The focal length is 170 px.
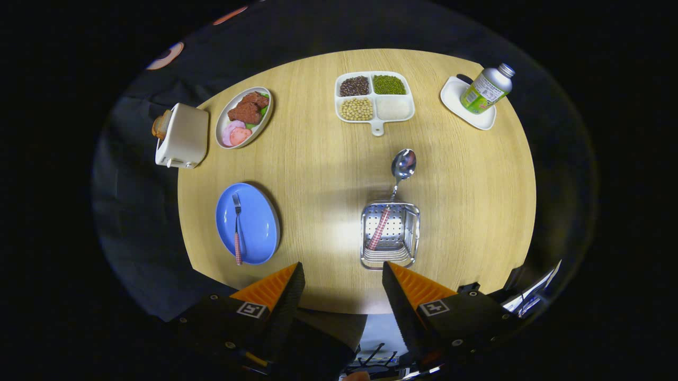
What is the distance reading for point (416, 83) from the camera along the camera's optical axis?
0.905 ft

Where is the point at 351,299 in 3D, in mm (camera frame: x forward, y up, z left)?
(324, -262, -19)

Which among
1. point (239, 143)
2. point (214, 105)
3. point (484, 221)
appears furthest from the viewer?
point (214, 105)

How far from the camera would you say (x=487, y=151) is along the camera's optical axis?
255 mm

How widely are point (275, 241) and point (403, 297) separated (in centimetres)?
29.1

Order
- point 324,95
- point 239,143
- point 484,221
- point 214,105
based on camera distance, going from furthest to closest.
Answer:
point 214,105, point 239,143, point 324,95, point 484,221

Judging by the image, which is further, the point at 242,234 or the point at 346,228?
the point at 242,234

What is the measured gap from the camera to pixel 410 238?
0.930 ft

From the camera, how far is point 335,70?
1.034 feet

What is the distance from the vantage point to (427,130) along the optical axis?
28.2 centimetres

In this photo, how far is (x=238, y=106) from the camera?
0.341 m

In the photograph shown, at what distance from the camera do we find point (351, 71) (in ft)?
1.007

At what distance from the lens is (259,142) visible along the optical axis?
360 mm

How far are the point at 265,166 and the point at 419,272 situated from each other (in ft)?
1.360

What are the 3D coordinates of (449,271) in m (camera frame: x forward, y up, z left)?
(0.276, -0.174, -0.216)

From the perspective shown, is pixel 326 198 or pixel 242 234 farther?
pixel 242 234

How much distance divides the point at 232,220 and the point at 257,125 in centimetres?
28.1

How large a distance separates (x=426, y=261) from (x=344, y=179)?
0.242m

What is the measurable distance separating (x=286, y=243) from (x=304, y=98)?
1.244ft

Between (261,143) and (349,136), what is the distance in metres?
0.209

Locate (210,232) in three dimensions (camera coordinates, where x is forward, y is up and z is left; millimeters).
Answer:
(414, -124, 414)

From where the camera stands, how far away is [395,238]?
0.298m

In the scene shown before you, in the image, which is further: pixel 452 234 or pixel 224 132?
pixel 224 132
